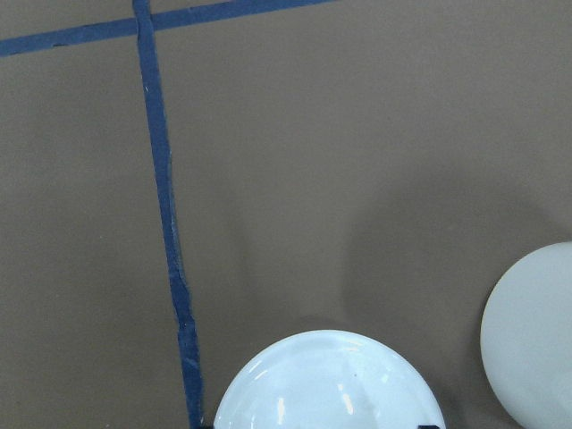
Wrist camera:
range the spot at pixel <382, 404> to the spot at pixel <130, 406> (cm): 12.4
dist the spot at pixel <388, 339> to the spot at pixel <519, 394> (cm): 6.4
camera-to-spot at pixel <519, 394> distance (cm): 19.4
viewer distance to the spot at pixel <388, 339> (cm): 20.7
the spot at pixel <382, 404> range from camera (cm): 20.2
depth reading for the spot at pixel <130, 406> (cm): 20.5
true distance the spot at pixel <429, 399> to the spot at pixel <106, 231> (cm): 18.1
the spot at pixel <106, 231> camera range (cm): 21.4
